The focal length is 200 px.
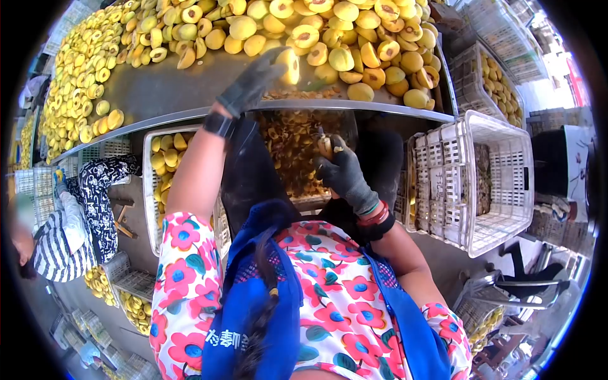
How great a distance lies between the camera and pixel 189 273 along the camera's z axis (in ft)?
0.617

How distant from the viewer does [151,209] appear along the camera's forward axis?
0.632 metres

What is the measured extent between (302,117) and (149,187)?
685 millimetres

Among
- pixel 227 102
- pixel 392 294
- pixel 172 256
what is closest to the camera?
pixel 172 256

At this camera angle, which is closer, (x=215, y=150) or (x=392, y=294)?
(x=392, y=294)

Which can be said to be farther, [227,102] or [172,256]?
[227,102]

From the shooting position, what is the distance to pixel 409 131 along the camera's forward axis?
0.872 meters

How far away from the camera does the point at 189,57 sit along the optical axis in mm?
397

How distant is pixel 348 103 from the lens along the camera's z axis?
0.417 meters

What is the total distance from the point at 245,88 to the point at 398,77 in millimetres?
396

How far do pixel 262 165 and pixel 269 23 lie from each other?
38.0 centimetres

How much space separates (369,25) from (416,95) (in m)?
0.226

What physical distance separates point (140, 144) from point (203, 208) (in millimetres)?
764

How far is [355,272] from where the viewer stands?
0.892 feet

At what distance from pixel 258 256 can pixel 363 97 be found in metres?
0.425

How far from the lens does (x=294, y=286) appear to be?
0.739ft

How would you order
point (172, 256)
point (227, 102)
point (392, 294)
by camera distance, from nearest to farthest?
point (172, 256)
point (392, 294)
point (227, 102)

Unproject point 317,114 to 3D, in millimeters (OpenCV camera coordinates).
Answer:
(50, -290, 711)

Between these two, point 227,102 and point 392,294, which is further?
point 227,102

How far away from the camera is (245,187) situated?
40.1 cm

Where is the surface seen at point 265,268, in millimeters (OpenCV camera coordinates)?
(-51, 104, 242)

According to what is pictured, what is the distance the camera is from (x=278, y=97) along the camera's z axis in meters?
0.454

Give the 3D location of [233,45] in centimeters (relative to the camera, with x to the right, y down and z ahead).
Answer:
(-19.6, -39.8, 40.5)
